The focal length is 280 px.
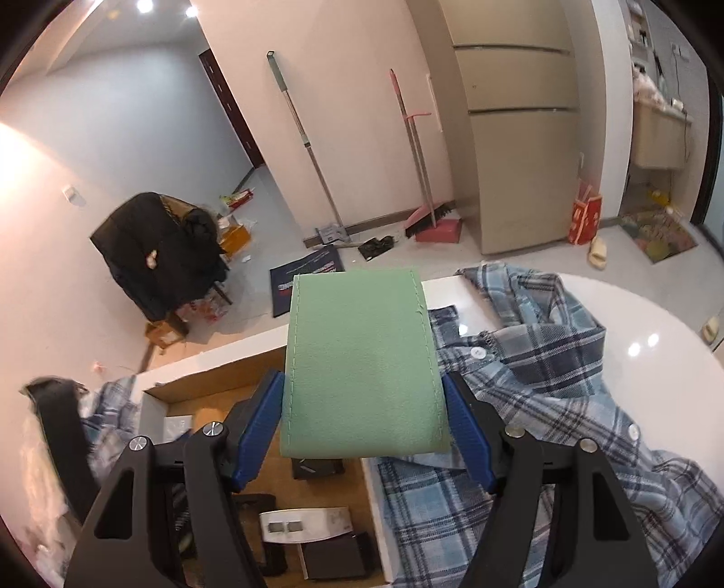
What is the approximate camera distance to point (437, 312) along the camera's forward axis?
24.7 cm

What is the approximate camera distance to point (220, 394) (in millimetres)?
243

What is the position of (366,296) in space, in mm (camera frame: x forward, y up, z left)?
(140, 3, -3)

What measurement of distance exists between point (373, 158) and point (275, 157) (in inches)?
20.33

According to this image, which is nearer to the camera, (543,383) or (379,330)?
(379,330)

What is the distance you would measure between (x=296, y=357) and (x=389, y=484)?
0.124 meters

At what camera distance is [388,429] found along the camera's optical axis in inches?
4.09

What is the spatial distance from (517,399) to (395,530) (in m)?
0.121

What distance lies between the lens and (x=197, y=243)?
1151 mm

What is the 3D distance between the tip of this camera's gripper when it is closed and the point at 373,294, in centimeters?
4.2

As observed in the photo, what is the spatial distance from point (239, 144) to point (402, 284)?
169.14 inches

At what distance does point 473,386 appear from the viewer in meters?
0.175

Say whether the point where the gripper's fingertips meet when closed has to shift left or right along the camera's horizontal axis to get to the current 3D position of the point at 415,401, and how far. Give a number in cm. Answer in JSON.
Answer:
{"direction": "right", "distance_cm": 2.2}

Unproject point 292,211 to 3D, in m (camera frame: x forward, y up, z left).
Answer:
(1.532, 0.533, 0.402)

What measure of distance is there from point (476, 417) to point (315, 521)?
0.113 metres

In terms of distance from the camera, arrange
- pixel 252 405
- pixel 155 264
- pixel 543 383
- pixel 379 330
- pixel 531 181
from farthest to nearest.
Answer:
1. pixel 155 264
2. pixel 531 181
3. pixel 543 383
4. pixel 379 330
5. pixel 252 405

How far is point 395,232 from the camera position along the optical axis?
155.3cm

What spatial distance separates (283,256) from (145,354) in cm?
124.3

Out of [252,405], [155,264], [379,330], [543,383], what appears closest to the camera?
[252,405]

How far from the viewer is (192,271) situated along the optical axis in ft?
3.882

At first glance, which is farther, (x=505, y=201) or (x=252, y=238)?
(x=252, y=238)

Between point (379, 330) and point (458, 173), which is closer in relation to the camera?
point (379, 330)

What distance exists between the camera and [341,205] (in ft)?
4.948

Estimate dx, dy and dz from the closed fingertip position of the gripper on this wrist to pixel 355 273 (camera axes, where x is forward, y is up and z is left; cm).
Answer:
(1.8, 5.2, 0.4)

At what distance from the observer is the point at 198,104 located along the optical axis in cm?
237.3

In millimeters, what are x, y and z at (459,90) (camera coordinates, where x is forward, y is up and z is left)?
(724, 745, -347)

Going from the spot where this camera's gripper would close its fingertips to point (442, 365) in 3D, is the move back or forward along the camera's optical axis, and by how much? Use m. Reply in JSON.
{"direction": "forward", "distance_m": 0.067}
